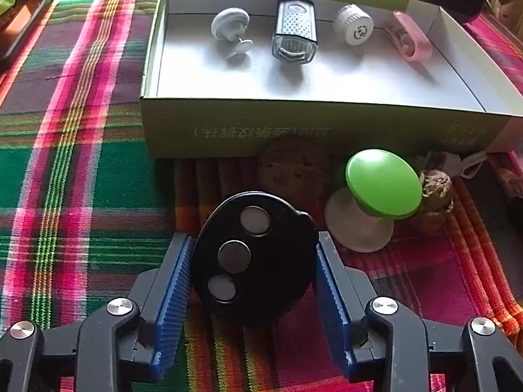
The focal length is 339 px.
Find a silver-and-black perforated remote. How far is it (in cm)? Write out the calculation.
Position in the image: (294, 29)
Endpoints: (275, 27), (317, 33)
Size in pixels = sqrt((317 - 275)^2 + (33 - 27)^2) = 42 px
Real size: about 2.6 cm
Depth = focal length * real size / size in pixels = 339 * 2.6 / 42 = 21.0 cm
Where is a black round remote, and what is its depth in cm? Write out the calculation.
Position in the image: (255, 258)
Endpoints: (201, 229), (307, 289)
Size in pixels = sqrt((307 - 201)^2 + (289 - 229)^2) = 122 px
Real size: about 4.1 cm
Depth = focal length * real size / size in pixels = 339 * 4.1 / 122 = 11.4 cm
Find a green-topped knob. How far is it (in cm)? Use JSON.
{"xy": [382, 182], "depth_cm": 12.2}
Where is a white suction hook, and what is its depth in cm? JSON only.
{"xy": [230, 29], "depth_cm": 20.4}
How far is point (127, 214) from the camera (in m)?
0.134
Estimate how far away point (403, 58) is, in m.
0.241
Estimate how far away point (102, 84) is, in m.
0.181
